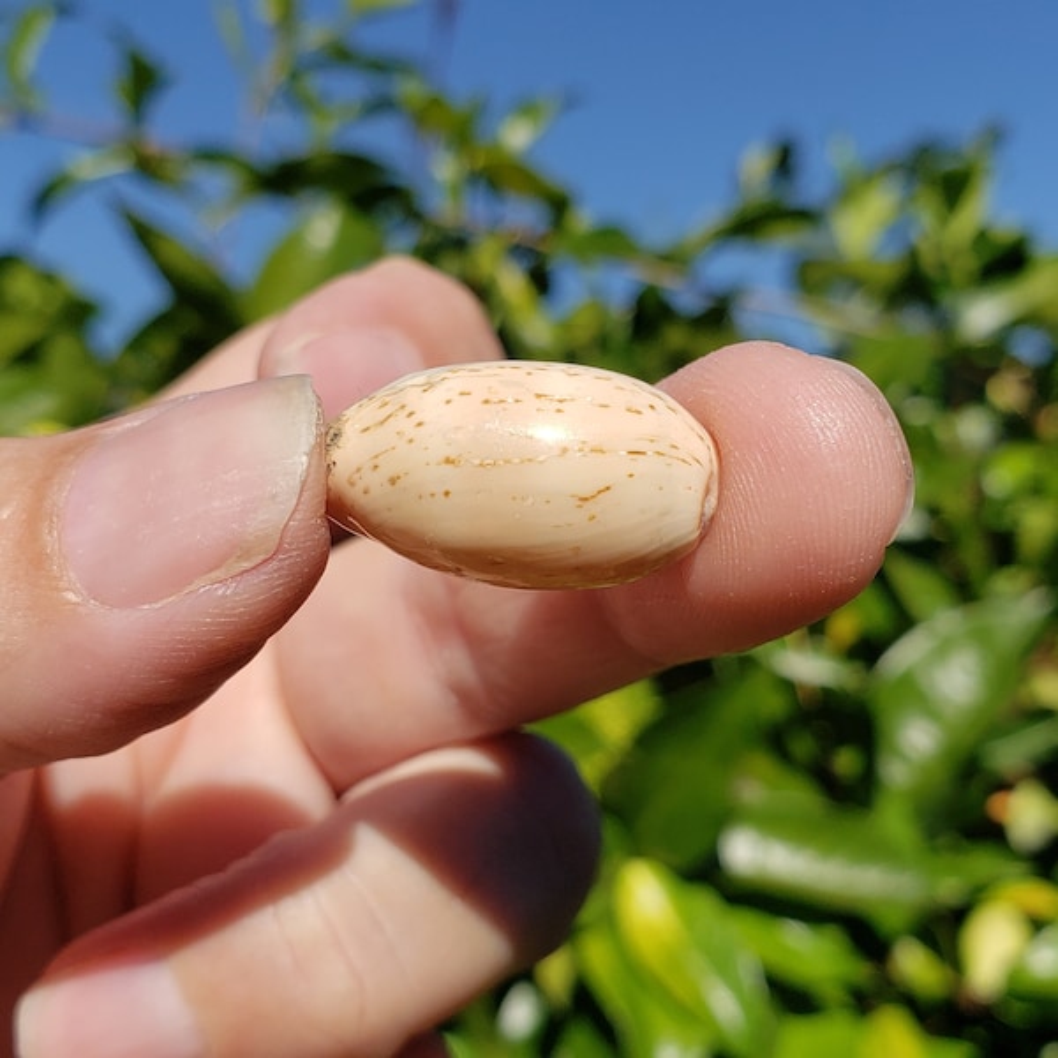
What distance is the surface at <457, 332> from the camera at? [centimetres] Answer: 18.7 cm
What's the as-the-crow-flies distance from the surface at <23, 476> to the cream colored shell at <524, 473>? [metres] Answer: 0.034 m
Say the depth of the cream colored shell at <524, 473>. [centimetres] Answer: 12.6 cm
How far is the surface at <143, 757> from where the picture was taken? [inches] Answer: 7.1 in
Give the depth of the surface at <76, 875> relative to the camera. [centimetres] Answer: 17.1 cm
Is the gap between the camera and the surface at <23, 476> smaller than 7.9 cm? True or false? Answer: false
